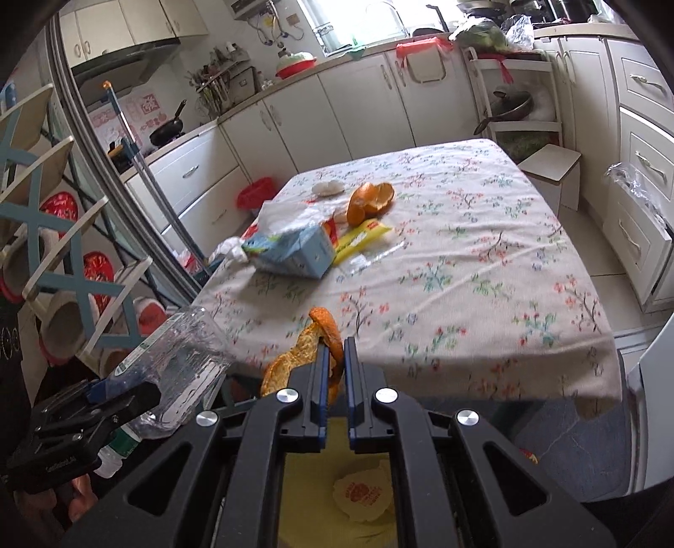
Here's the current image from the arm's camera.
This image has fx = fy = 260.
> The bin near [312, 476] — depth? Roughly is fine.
Approximately 385 millimetres
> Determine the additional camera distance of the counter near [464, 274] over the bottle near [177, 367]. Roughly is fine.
Approximately 68 millimetres
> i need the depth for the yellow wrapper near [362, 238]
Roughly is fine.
Approximately 298 millimetres
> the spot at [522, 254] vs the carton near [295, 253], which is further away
The carton near [295, 253]
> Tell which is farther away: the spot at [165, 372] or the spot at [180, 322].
The spot at [180, 322]
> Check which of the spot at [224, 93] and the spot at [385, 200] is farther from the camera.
The spot at [224, 93]
